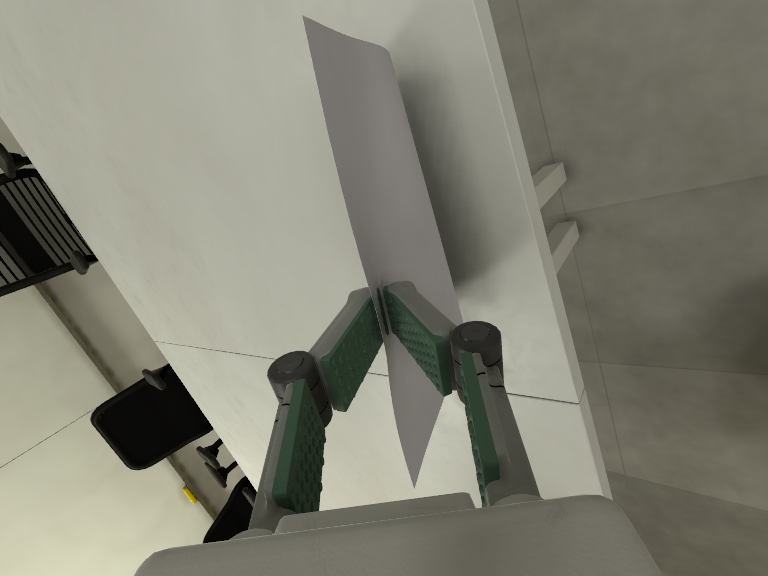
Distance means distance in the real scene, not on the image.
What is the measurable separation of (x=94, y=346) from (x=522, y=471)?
8.835ft

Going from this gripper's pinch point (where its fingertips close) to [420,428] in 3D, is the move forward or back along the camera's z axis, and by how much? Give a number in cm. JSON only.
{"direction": "forward", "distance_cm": 4.9}

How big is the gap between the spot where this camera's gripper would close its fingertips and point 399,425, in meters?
0.058

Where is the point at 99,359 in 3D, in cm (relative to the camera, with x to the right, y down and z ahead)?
(-168.3, 42.3, 213.1)

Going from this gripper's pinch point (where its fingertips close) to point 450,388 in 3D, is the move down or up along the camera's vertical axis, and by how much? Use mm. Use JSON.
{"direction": "down", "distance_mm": 22}

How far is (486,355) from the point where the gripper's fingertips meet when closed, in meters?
0.058

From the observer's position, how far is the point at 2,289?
5.313 feet

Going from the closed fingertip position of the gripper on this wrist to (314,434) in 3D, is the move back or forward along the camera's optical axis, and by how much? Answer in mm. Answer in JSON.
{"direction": "back", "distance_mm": 49}

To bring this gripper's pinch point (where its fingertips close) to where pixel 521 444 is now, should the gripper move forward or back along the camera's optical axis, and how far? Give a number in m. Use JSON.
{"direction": "back", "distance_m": 0.072}

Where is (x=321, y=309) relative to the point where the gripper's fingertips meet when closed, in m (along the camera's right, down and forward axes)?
(-0.095, 0.019, 0.382)

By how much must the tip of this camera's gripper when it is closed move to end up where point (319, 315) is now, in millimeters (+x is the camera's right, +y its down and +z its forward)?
(-100, 29, 394)

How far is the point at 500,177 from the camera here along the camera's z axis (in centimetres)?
28.5

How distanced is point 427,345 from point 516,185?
0.206 metres

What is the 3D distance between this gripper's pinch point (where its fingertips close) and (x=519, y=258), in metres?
0.194

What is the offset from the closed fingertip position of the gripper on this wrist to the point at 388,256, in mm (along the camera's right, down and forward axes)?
(1, -28, 18)

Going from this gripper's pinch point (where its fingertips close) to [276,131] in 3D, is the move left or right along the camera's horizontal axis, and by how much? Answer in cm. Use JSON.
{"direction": "left", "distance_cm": 12.4}

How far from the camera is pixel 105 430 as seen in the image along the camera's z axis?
6.180 ft

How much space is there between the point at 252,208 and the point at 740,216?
3.257 feet

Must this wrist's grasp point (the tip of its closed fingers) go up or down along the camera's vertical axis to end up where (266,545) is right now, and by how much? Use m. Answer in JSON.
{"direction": "down", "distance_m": 0.027}

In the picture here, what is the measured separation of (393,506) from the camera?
6.2 centimetres
